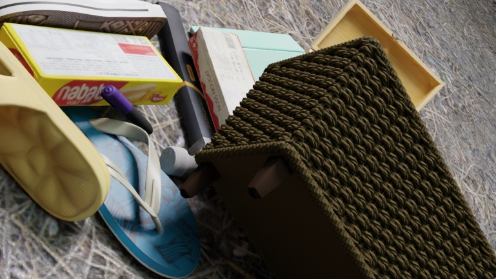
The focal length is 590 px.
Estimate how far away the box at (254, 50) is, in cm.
94.1
